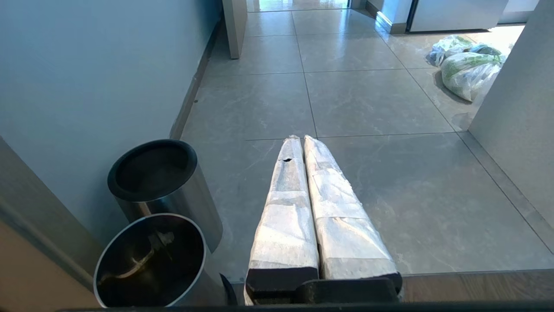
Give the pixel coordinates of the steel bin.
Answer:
(152, 260)

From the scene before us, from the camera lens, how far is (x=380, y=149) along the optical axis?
3.690 feet

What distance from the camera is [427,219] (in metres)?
0.88

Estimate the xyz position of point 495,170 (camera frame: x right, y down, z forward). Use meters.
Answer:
(0.787, 0.036, 1.024)

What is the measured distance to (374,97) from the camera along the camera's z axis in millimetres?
1403

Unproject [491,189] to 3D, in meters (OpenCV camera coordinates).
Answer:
(0.725, 0.098, 0.963)

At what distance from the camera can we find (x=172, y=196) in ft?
1.99

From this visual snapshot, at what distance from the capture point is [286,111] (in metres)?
1.33

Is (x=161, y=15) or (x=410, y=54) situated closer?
(x=161, y=15)

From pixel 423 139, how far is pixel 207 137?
89.8 cm

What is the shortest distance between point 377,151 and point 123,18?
0.95 metres

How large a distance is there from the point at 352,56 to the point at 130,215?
5.233ft

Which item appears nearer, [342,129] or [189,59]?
[342,129]

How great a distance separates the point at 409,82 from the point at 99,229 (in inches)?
59.40

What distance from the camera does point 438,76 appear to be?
1.55 m

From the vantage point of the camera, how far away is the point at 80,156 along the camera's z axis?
57.9cm

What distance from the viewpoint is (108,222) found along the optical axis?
2.206 feet

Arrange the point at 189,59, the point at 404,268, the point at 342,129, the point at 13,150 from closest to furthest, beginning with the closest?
the point at 13,150 < the point at 404,268 < the point at 342,129 < the point at 189,59
